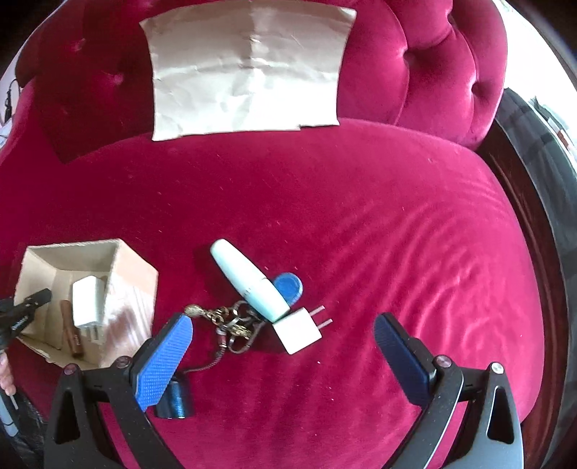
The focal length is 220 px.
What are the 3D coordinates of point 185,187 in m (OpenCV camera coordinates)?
(-0.123, -0.077, 0.245)

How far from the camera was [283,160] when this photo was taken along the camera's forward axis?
0.864ft

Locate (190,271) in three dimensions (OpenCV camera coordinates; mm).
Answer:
(-93, 21, 202)

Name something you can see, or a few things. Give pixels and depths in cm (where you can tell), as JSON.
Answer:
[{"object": "box", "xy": [133, 281], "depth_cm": 15.6}, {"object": "seat cushion", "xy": [396, 234], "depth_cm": 22.2}, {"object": "pale blue tube", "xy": [249, 285], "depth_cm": 17.6}, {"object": "blue disc", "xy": [289, 290], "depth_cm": 19.2}, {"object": "small black cylinder", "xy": [176, 398], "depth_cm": 12.9}, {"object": "tufted backrest", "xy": [433, 61]}]

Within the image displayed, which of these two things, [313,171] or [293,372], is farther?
[313,171]

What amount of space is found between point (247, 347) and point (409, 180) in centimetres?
27.9

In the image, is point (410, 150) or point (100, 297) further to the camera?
point (410, 150)

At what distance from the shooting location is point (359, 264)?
0.681ft

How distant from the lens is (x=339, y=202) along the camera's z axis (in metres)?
0.24

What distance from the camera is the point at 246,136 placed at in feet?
0.94

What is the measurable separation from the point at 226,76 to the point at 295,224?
26.7cm

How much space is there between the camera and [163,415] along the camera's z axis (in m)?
0.12

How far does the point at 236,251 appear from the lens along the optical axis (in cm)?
19.3

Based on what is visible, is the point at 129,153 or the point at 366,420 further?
the point at 129,153

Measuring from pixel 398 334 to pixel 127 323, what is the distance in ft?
0.61

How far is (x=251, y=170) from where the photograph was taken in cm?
25.6

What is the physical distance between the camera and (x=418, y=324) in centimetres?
18.4

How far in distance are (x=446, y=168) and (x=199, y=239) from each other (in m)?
0.38
